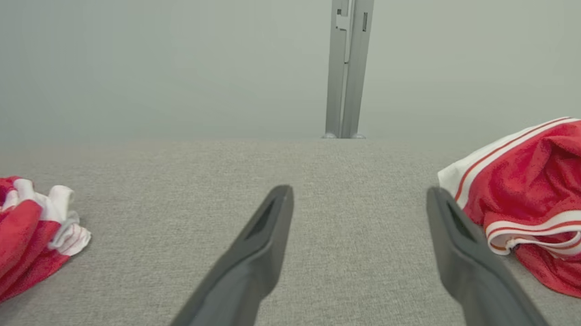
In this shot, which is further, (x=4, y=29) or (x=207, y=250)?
(x=4, y=29)

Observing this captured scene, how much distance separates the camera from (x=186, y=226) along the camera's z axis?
29.0cm

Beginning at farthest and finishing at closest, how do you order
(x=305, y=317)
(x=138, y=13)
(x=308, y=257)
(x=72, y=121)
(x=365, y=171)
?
(x=72, y=121), (x=138, y=13), (x=365, y=171), (x=308, y=257), (x=305, y=317)

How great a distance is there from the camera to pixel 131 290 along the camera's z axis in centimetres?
23.6

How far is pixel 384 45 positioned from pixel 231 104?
0.349 metres

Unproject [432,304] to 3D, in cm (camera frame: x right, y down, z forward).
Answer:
(9.8, 9.8, 21.4)

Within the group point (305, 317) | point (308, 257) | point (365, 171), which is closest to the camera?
point (305, 317)

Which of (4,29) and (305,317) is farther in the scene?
(4,29)

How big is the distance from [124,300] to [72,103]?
63.3 centimetres

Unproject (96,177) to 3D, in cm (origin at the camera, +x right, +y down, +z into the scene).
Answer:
(-19.2, 1.5, 36.5)

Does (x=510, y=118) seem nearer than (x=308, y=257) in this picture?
No

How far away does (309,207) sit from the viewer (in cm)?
30.9

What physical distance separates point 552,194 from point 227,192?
28.5 centimetres

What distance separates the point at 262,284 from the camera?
84 millimetres

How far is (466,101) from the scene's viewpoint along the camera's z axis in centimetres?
76.2

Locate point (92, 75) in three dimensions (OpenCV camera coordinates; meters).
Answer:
(-0.378, -0.169, 0.709)

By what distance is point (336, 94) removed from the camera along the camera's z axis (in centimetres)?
74.4

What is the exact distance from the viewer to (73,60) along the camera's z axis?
695 mm

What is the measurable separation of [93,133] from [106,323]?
64.4 centimetres

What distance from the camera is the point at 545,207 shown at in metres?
0.232

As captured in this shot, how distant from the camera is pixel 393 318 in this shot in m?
0.207

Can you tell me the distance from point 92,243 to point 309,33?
0.552m

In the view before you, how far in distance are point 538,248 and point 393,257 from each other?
115 millimetres
